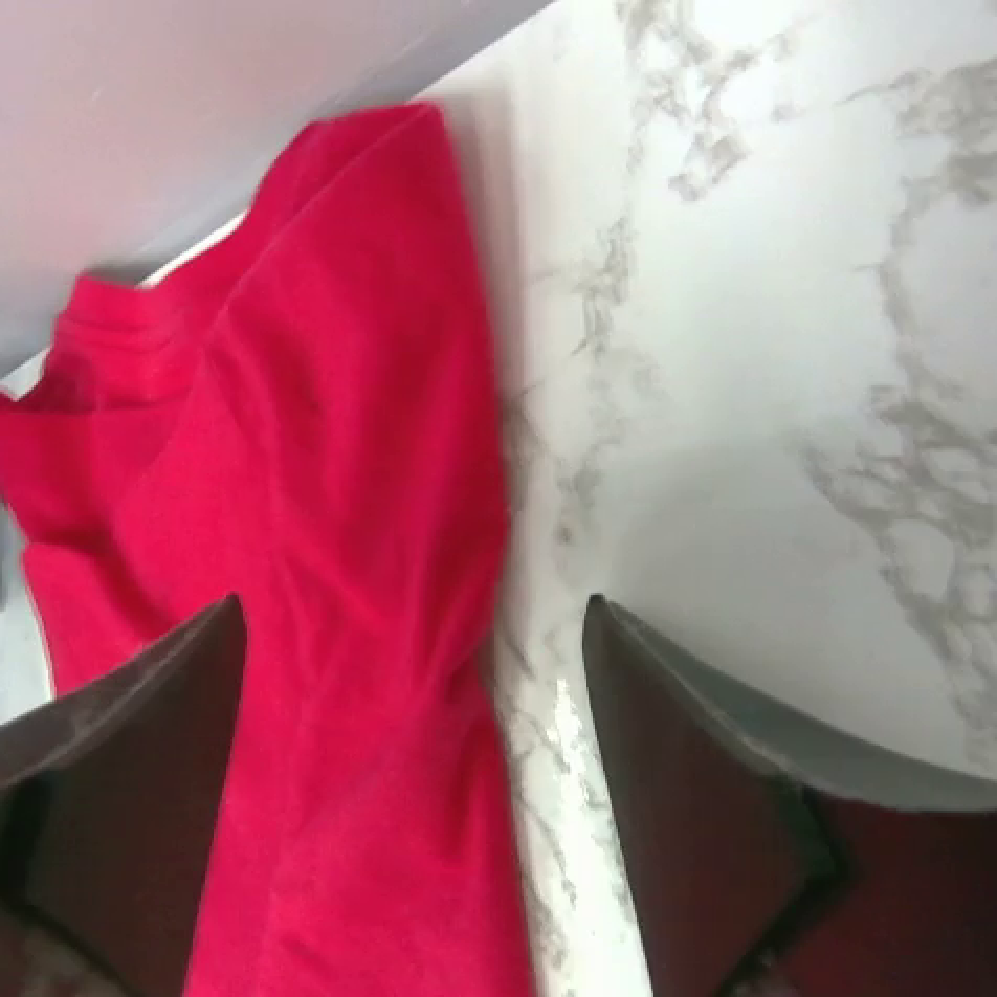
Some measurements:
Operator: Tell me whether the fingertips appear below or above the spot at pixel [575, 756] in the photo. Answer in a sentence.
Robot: In the photo, the fingertips are above the spot at pixel [575, 756].
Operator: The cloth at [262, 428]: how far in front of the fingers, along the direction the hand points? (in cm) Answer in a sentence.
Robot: The remaining forward travel before the fingers are even with the cloth at [262, 428] is 5.8 cm.
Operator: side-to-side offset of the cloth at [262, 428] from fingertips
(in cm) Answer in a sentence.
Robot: For the fingers to line up with the cloth at [262, 428], the hand should shift 3.5 cm to the left.
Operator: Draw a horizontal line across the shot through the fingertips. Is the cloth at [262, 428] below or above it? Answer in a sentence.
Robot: In the shot, the cloth at [262, 428] is above the fingertips.
